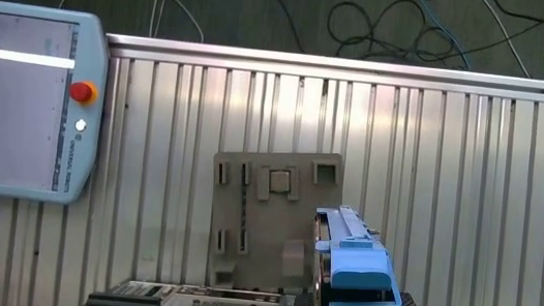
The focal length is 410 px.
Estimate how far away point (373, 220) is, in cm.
67.8
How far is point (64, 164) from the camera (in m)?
0.623
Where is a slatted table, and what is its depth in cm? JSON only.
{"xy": [450, 190], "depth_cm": 68.4}
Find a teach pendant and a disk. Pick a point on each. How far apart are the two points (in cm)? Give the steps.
Teach pendant: pixel (35, 97), depth ≈ 62.6 cm
Disk: pixel (355, 299), depth ≈ 12.1 cm
Gap across the image ≈ 47.1 cm
Depth gap = 62.6 - 12.1 = 50.5 cm
Straight-line distance = sqrt(gap across the image^2 + depth gap^2) = sqrt(47.1^2 + 50.5^2) = 69.1 cm
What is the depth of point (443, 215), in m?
0.683
